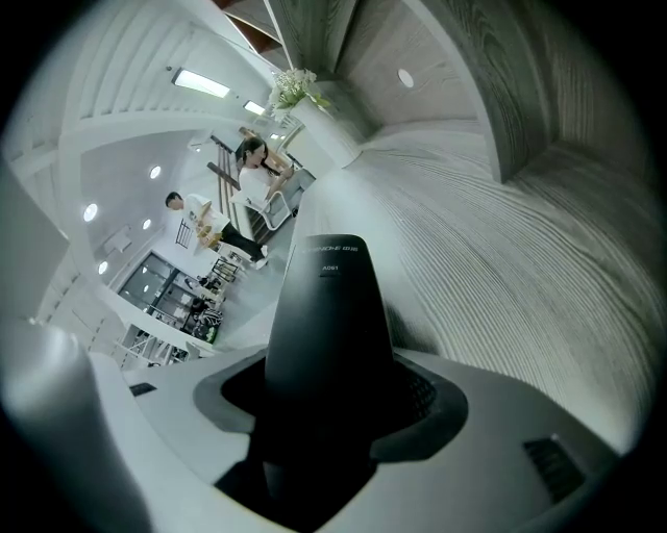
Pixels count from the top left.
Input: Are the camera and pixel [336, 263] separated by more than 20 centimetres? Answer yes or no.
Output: no
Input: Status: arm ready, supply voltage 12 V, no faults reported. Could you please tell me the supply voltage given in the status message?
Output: The supply voltage is 12 V.
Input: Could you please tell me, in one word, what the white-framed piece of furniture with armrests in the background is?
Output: Chair
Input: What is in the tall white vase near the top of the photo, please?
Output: White flowers with green leaves
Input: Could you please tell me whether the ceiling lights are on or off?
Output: The ceiling lights are on.
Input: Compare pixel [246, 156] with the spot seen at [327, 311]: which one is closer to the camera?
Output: The closer one is the spot seen at [327, 311].
